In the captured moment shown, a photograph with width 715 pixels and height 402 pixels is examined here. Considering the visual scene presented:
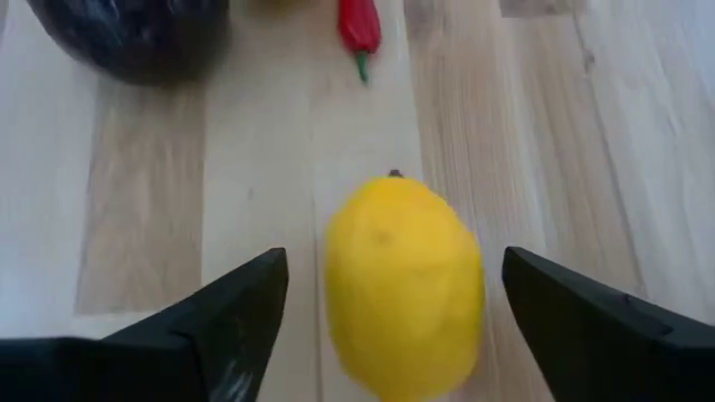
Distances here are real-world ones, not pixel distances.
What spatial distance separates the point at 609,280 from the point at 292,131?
0.443ft

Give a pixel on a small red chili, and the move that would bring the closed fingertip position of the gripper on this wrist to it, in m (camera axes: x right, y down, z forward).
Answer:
[360, 26], offset (-0.012, -0.092, 0.042)

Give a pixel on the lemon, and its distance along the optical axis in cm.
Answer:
(403, 284), 9.1 cm

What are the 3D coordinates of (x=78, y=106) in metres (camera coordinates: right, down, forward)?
(-0.120, -0.041, 0.151)

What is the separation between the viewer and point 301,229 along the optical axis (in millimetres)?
139

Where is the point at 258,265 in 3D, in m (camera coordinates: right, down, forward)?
(-0.026, 0.016, 0.091)

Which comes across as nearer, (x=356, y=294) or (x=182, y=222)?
(x=356, y=294)

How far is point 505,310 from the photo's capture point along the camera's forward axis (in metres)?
0.132

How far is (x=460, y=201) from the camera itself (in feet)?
0.465

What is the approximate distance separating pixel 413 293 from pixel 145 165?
0.393ft

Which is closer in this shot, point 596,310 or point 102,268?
point 596,310

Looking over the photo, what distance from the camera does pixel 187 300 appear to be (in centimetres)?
7.2

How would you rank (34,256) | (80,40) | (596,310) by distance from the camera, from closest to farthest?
(596,310), (80,40), (34,256)

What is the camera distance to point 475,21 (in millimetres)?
161

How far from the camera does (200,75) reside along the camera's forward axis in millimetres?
155

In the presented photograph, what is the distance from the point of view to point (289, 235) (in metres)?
0.138

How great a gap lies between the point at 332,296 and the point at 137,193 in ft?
0.312

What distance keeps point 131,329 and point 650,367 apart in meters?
0.086

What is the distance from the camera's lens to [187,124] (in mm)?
149
